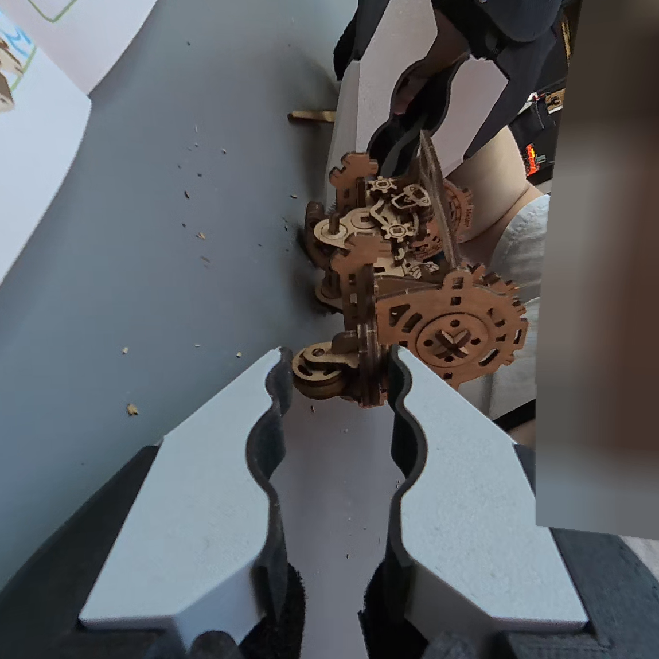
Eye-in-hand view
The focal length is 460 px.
Q: What is the direct line distance between pixel [25, 8] and pixel [55, 452] in millimetres? Number only.
A: 98
Q: I need the actual distance from pixel [73, 547] to pixel [502, 487], not the on-screen one. [millimetres] Number only.
A: 73
Q: How far back from pixel [25, 8] is pixel [361, 9] along the optical axis in millimetres? Number only.
A: 97
Q: What's the depth to pixel [502, 487] in millimetres? Number only.
A: 80
Q: How far do you reckon pixel [75, 309] is from pixel [146, 235] in millimetres? Number only.
A: 34
Q: Depth reading at pixel [146, 235] in millimetres? Number only.
A: 133
